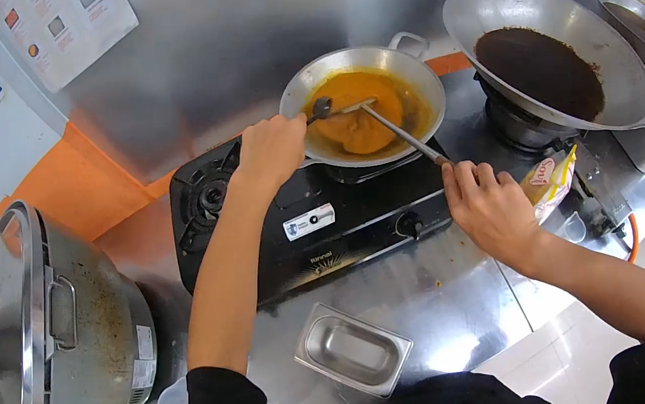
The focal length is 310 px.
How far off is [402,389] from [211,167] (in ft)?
1.921

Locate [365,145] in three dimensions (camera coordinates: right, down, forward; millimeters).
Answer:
(78, -103, 556)

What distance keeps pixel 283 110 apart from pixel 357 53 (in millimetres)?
200

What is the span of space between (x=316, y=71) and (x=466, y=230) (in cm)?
45.1

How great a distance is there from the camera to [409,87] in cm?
55.1

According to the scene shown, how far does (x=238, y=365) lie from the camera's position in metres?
0.288

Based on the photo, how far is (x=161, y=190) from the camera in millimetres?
832

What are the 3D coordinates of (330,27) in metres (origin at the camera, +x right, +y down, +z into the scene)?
(0.006, -0.580, 0.910)

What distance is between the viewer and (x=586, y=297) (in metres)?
0.218

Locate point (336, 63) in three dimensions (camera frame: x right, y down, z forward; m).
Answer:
(0.020, -0.286, 0.592)

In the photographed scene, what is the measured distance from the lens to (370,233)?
21.62 inches

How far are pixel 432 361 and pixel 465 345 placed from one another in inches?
2.77

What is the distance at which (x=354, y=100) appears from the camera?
0.604m

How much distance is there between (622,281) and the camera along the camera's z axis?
0.190 meters

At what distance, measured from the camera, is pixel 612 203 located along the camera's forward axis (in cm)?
44.4

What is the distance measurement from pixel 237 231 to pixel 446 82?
0.867 m

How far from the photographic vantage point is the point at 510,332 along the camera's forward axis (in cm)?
47.3

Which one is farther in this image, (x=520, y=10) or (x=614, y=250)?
(x=520, y=10)

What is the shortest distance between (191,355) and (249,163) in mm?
220
